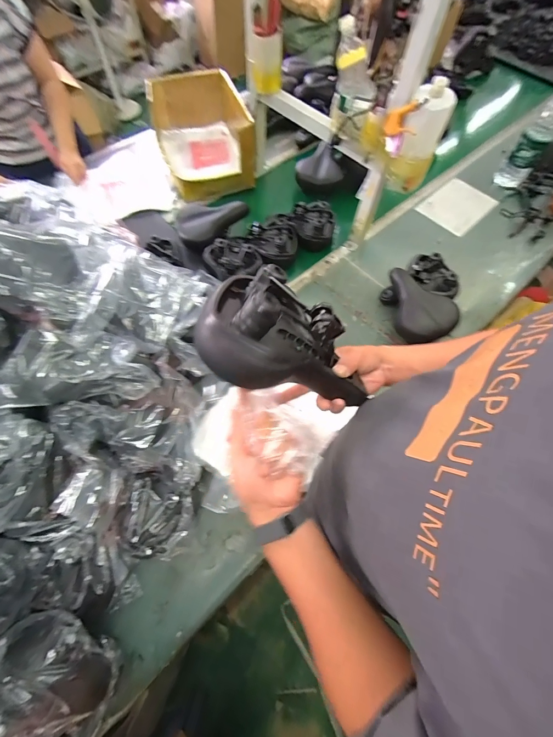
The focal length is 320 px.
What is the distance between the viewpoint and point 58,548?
23.86 inches

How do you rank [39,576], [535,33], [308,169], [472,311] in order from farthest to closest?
[535,33] → [308,169] → [472,311] → [39,576]

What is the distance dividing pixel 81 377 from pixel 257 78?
1104 mm

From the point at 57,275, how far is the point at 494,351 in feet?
2.223

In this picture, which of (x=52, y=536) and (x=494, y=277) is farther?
(x=494, y=277)

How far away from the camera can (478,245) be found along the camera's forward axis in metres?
1.113

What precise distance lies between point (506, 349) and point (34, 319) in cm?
71.6

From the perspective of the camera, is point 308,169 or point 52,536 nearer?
point 52,536

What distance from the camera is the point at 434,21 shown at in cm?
59.3

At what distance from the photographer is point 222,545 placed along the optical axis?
2.330 ft

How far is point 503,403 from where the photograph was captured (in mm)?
225

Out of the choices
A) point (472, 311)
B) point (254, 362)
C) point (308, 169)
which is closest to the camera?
point (254, 362)

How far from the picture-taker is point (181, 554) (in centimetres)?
68.2

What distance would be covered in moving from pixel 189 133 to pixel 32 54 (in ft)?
1.649

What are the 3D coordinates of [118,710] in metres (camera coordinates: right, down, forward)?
(-0.295, 0.641, 0.589)

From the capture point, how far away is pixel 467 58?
4.783ft

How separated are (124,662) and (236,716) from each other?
0.745 meters

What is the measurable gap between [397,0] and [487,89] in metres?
0.785

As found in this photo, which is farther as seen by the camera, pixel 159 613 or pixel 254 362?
pixel 159 613

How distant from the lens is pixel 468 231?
3.675 feet

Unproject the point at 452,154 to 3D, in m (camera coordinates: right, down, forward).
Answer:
(0.996, -1.210, 1.780)

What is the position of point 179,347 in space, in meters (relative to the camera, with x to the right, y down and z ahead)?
(-0.234, -0.049, 0.756)

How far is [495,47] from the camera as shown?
1551mm
